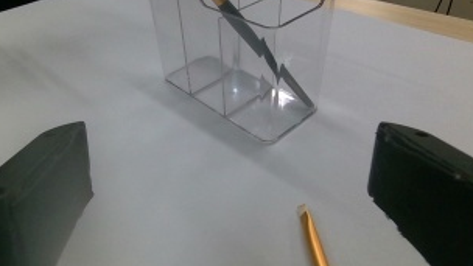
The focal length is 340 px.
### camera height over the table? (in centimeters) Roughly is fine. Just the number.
16

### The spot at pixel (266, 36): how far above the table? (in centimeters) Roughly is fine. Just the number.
8

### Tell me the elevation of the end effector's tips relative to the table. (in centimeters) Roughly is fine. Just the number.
9

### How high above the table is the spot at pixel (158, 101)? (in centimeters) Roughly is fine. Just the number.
0

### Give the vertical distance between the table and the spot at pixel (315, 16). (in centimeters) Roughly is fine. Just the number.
8

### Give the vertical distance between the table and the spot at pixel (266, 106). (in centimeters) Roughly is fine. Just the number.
3

